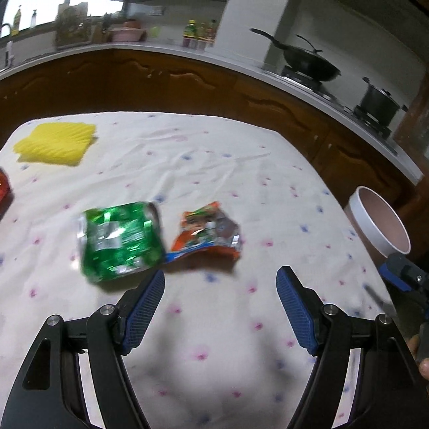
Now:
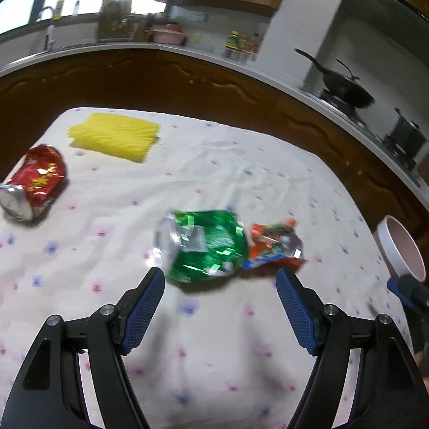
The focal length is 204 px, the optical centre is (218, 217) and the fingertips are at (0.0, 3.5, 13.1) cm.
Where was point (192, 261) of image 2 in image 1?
[106, 259]
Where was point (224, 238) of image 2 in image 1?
[136, 231]
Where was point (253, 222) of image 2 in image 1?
[186, 210]
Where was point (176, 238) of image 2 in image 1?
[83, 237]
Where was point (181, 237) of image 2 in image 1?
[97, 235]
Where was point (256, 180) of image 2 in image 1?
[196, 165]
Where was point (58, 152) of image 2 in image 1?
[1, 170]
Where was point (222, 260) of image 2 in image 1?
[134, 256]
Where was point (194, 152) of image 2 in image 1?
[130, 146]
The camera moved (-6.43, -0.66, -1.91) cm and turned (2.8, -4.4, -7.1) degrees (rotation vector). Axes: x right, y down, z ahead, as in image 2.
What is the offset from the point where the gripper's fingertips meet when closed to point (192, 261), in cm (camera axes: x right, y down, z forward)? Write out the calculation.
Same point in image 1: (106, 259)
Lens distortion: too large to triangulate
Depth by eye ≈ 17.0 cm
Right of the camera = (x - centre x) * depth / focal length = (192 - 218) * 17.0 / 204 = -2.2 cm
Down from the camera = (y - centre y) * depth / focal length = (261 - 217) * 17.0 / 204 = 3.7 cm
Offset = (right, down, depth) - fingertips = (-2.2, 3.7, 17.0) - (0.0, 3.5, 13.1) = (-2.2, 0.2, 3.9) cm
Would the fingertips close on that exact spot? no
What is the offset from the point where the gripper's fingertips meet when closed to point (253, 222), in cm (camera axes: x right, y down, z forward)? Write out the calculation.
Same point in image 1: (186, 210)
Lens distortion: small
Corrected for the turn = (186, 210) rotated by (-2.8, 4.4, 7.1) degrees = (202, 217)
Shift in x = 202 - 253 = -51 px
Pixels from centre = 202 - 218 = -16 px
Depth = (focal length * move right - pixels from centre * move ahead) / shift = (204 * (-6.43) - (-16) * (-1.91)) / (-51) = (-1311.72 - 30.56) / (-51) = -1342.28 / (-51) = 26.3 cm
Right of the camera = (x - centre x) * depth / focal length = (253 - 218) * 26.3 / 204 = 4.5 cm
Down from the camera = (y - centre y) * depth / focal length = (222 - 217) * 26.3 / 204 = 0.6 cm
Offset = (right, down, depth) - fingertips = (4.5, 0.6, 26.3) - (0.0, 3.5, 13.1) = (4.5, -2.9, 13.2) cm
Would the fingertips close on that exact spot? no
